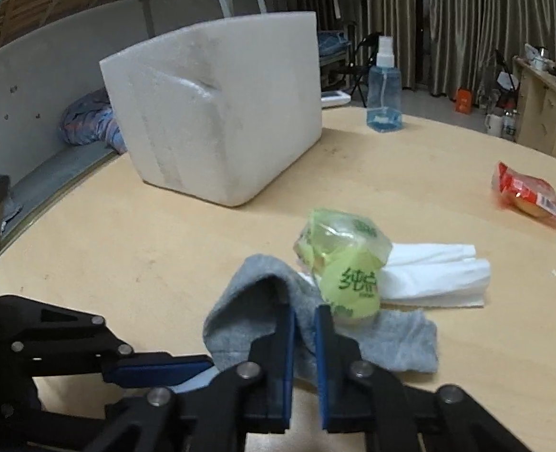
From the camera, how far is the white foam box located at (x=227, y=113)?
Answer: 20.7 cm
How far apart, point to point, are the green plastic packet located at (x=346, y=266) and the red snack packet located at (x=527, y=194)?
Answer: 20.7 cm
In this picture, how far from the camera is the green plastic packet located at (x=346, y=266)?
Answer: 12.2 cm
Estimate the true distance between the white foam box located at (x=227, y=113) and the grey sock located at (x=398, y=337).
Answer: 18.8 cm
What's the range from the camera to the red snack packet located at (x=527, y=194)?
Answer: 18.8 cm
